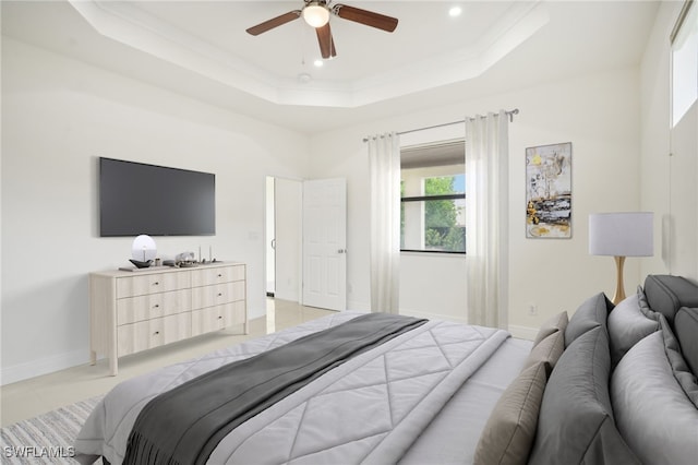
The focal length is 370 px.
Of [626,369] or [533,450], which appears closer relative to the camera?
[533,450]

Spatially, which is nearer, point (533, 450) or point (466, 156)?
point (533, 450)

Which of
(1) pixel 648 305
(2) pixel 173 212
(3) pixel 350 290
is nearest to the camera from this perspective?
(1) pixel 648 305

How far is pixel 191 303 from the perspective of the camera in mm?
3654

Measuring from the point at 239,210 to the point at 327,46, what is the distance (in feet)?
8.41

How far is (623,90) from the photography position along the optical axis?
340 cm

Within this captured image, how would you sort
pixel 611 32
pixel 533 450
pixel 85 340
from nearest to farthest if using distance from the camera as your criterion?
pixel 533 450 < pixel 611 32 < pixel 85 340

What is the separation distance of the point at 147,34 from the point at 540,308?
456 centimetres

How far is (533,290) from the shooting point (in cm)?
390

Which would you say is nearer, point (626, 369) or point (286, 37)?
point (626, 369)

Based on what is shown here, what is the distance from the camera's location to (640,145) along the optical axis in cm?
330

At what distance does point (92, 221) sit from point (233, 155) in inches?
70.6

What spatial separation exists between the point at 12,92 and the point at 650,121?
16.5 feet

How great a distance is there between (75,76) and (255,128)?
6.71ft

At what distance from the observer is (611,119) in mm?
3461

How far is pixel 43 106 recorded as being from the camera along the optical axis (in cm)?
307

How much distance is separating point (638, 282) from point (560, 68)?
2128mm

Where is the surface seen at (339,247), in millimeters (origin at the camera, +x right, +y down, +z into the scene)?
(-135, 214, 5316)

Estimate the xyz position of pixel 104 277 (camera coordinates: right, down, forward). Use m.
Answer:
(-2.09, 0.39, 3.12)

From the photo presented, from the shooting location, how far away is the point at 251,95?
13.4 feet

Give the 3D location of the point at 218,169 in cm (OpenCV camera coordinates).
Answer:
(-160, -77, 448)

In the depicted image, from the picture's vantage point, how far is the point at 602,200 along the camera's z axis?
3520 millimetres

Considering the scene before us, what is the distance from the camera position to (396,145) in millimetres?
4676
